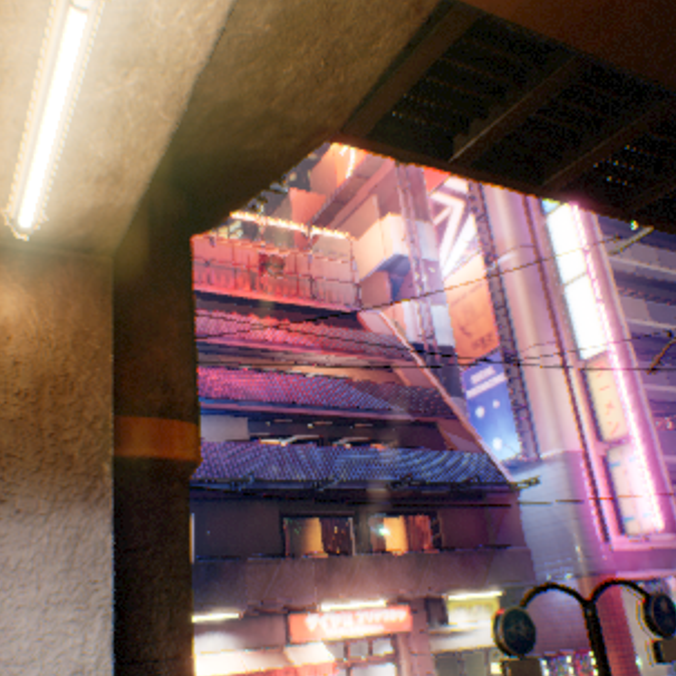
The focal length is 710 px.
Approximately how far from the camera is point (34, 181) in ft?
15.6

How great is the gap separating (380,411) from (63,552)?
20.6m

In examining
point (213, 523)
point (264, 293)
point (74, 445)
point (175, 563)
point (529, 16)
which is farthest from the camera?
point (264, 293)

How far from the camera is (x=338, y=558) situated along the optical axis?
776 inches

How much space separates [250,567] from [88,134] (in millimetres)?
15628

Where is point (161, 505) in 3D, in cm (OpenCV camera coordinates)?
(-145, 138, 573)

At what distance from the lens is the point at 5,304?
5.36 m

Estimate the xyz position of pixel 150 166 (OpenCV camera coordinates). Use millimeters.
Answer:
(-1302, -1171, 4936)

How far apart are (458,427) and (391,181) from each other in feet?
59.3

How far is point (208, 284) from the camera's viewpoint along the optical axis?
28.7 m

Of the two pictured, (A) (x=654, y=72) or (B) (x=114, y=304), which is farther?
(A) (x=654, y=72)

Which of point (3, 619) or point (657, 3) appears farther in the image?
point (657, 3)

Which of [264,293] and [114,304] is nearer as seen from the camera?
[114,304]

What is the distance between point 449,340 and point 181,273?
27639mm

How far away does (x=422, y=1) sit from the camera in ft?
15.5

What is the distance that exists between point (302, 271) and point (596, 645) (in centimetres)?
2511

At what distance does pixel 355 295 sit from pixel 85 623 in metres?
29.1

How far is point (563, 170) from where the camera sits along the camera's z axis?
1077cm

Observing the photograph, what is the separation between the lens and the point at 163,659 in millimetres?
5269

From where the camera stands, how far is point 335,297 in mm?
32788

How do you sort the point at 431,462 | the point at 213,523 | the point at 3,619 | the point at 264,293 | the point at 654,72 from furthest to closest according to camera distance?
the point at 264,293 > the point at 431,462 > the point at 213,523 > the point at 654,72 > the point at 3,619

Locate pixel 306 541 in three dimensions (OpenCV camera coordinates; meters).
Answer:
(-1.00, 6.27, 21.60)

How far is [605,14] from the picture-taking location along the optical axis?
6.13m
